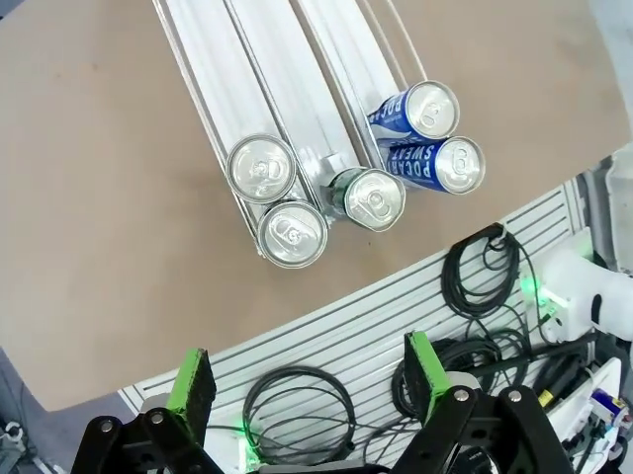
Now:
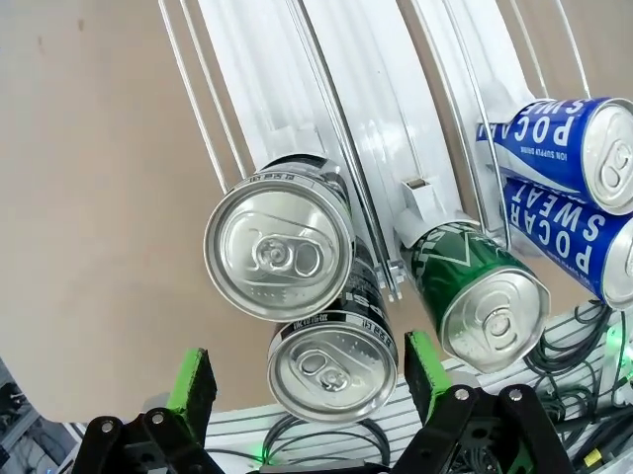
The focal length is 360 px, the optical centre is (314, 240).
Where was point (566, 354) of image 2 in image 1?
[487, 299]
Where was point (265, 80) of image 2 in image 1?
[232, 102]
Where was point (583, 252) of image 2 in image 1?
[425, 166]
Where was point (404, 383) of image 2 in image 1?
[352, 336]
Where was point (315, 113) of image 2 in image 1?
[265, 121]
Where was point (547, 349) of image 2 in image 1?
[468, 295]
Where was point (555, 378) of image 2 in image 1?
[483, 322]
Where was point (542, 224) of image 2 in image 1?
[407, 164]
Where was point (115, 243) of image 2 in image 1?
[126, 223]
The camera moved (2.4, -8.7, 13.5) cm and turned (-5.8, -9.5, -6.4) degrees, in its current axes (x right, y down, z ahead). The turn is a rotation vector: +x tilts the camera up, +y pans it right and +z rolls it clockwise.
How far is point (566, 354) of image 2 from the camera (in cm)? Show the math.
Same point in image 1: (487, 299)
Lens distortion: too large to triangulate
Estimated depth: about 45.2 cm
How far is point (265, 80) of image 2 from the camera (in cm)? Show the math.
Same point in image 1: (232, 102)
Lens distortion: too large to triangulate
Estimated depth: about 23.5 cm
